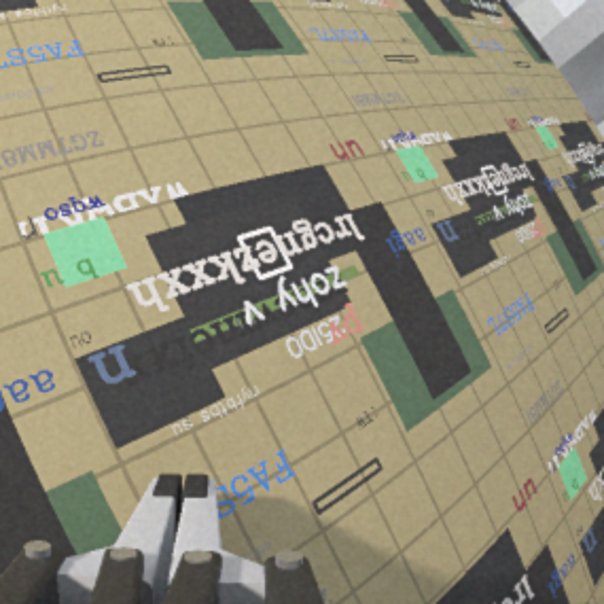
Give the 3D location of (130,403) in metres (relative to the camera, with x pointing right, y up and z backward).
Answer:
(-0.049, -0.029, -0.154)

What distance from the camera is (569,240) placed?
33.2 cm

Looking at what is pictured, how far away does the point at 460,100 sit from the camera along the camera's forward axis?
324mm

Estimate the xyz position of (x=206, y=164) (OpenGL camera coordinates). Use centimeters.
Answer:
(-3.4, 5.1, -20.1)

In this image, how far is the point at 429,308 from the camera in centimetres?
23.4

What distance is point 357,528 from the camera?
0.582ft

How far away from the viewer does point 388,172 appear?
0.837 feet

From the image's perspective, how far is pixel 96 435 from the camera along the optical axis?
0.14m

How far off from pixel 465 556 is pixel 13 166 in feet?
0.70

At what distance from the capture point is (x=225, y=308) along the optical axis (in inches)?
7.18

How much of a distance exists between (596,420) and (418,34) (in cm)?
25.6

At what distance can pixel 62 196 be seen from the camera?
0.545 ft

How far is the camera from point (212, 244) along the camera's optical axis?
18.9 cm

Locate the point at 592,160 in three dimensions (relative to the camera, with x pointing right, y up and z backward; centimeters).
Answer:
(24.2, 11.7, -41.5)
